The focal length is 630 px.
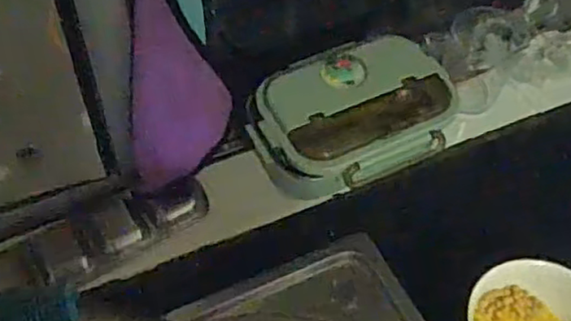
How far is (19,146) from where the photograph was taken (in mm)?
597

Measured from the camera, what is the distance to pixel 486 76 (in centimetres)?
83.2

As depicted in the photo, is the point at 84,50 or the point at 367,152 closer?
the point at 84,50

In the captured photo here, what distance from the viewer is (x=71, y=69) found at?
0.539 metres

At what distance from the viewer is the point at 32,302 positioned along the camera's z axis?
63.2cm

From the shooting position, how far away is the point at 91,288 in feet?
2.174

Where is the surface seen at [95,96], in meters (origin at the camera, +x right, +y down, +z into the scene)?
(-0.184, -0.062, 0.599)

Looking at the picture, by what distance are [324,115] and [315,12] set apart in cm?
18.6

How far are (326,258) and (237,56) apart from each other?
279mm

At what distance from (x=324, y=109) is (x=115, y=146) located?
23.0 cm

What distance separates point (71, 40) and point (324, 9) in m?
0.395

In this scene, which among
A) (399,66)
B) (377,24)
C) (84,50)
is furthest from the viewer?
(377,24)

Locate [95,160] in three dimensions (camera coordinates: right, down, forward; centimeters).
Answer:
(-19.7, 0.0, 64.7)

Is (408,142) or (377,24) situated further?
(377,24)

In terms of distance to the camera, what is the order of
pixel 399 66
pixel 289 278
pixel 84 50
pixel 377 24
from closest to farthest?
pixel 84 50
pixel 289 278
pixel 399 66
pixel 377 24

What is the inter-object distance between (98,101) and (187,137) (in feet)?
0.335

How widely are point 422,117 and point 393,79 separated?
0.184ft

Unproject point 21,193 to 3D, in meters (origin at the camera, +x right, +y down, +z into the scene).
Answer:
(-0.274, 0.035, 0.641)

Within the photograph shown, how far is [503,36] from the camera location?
80.1 cm

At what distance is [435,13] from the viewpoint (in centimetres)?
91.7

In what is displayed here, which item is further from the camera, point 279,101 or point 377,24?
point 377,24

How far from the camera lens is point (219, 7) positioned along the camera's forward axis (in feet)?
2.445

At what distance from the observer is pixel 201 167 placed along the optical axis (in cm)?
69.2
